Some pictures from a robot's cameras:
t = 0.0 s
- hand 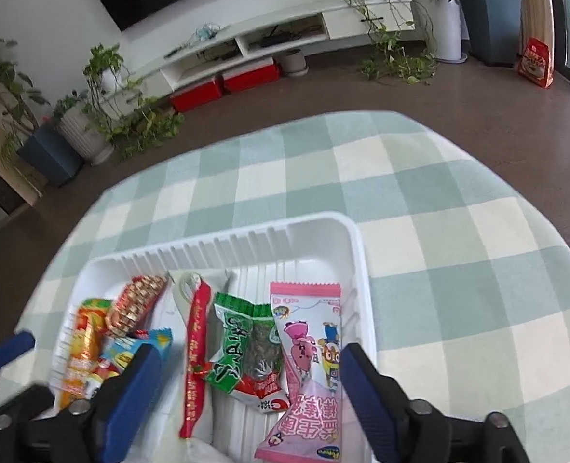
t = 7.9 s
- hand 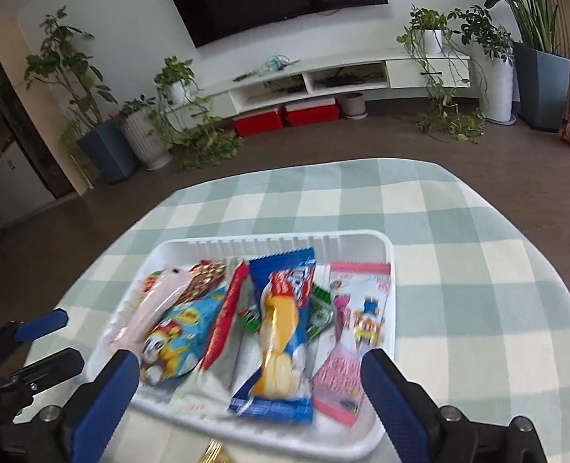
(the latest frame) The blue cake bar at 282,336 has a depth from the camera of 19.0 cm.
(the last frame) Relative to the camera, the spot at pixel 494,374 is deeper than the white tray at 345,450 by 2.8 cm.
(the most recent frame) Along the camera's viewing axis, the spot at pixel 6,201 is 266.3 cm out.
